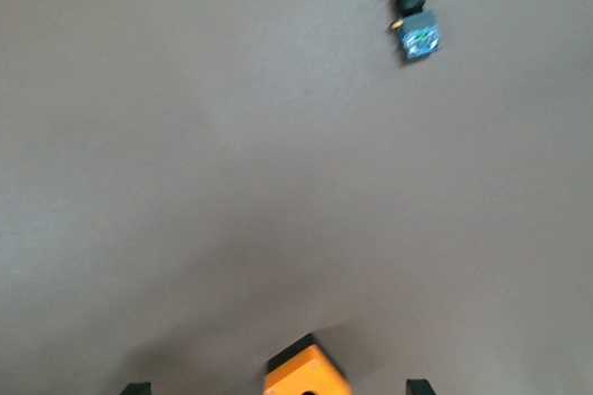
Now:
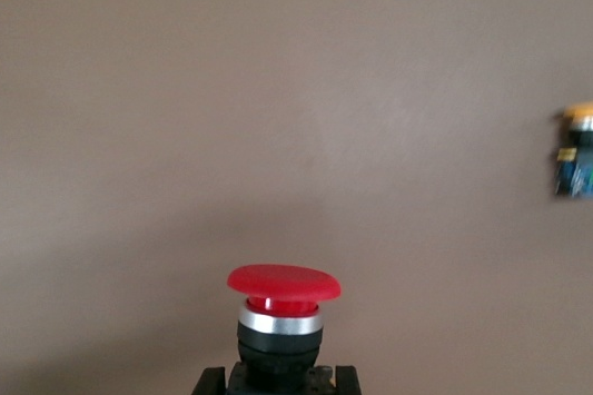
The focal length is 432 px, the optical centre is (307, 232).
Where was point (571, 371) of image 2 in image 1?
[454, 208]
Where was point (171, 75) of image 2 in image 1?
[50, 40]
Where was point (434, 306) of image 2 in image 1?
[326, 182]
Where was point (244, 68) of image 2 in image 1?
[108, 19]
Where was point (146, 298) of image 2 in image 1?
[93, 233]
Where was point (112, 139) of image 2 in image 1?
[21, 109]
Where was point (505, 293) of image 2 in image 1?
[382, 156]
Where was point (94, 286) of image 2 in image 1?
[48, 234]
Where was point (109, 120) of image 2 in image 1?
[13, 93]
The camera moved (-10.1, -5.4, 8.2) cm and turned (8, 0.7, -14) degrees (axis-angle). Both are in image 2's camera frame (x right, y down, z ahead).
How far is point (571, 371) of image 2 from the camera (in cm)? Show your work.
Same point in image 1: (454, 208)
Lens distortion: small
With the camera's turn undone = (454, 208) rotated by (-8, -0.7, 14) degrees = (443, 304)
Shift in x = 443 − 571 = -128 px
Pixels from centre = 443 − 307 = 136 px
Depth = (focal length × move right − pixels from centre × move ahead) / shift = (432 × (-10.1) − 136 × 8.2) / (-128) = (-4363.2 − 1115.2) / (-128) = -5478.4 / (-128) = 42.8 cm
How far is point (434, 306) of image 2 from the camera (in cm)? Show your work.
Same point in image 1: (326, 182)
Lens distortion: small
With the camera's turn undone = (326, 182) rotated by (-8, -0.7, 14) degrees = (325, 247)
Shift in x = 325 − 434 = -109 px
Pixels from centre = 325 − 307 = 18 px
Depth = (focal length × move right − pixels from centre × move ahead) / shift = (432 × (-10.1) − 18 × 8.2) / (-109) = (-4363.2 − 147.6) / (-109) = -4510.8 / (-109) = 41.4 cm
